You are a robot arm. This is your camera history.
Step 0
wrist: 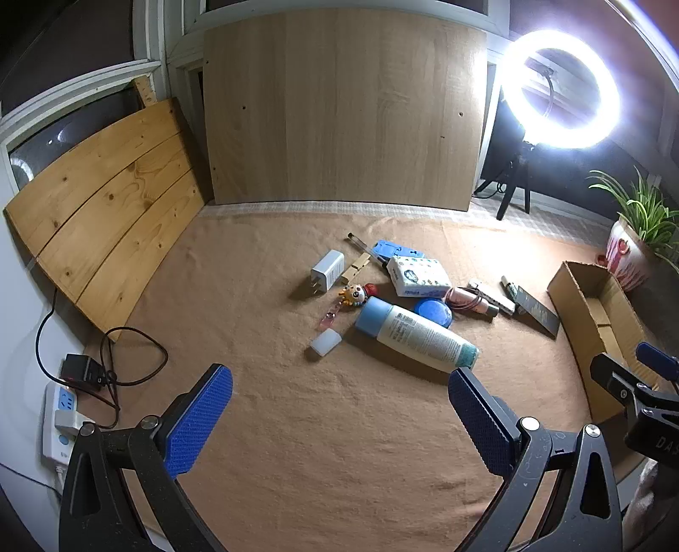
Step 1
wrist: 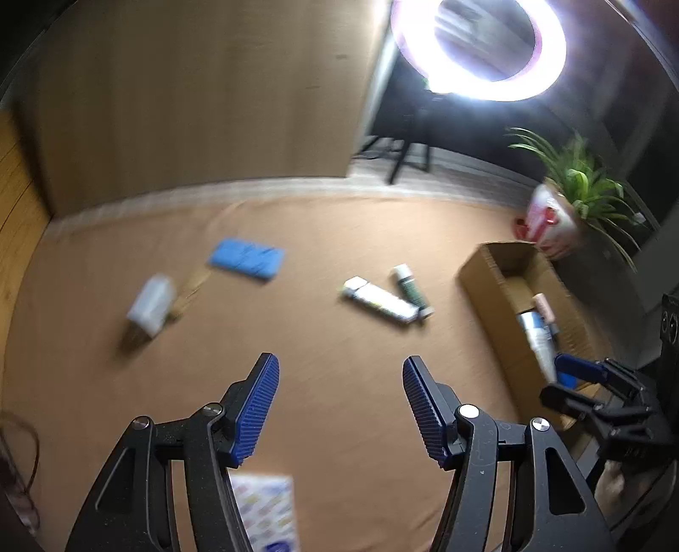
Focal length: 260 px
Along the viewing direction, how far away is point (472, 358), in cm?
27.6 centimetres.
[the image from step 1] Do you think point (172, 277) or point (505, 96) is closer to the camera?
Point (172, 277).
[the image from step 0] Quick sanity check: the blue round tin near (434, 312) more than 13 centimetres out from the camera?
Yes.
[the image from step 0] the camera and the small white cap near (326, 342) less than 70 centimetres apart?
Yes.
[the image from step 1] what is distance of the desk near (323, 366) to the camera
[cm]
23.8 centimetres.
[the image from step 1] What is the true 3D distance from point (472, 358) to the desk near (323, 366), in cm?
17.8 centimetres.
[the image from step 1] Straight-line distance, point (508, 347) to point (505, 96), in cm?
41.5 centimetres.
